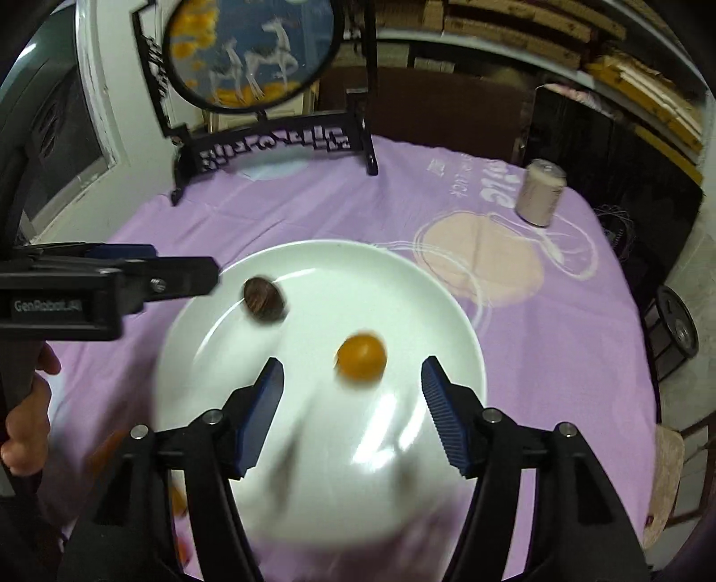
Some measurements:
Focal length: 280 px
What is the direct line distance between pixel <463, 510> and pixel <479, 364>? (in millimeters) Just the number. 110
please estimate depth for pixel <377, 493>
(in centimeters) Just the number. 14.6
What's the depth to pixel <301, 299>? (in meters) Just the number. 0.252
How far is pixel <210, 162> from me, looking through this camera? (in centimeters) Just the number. 44.4
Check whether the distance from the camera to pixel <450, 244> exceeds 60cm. no
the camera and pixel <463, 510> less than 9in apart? yes
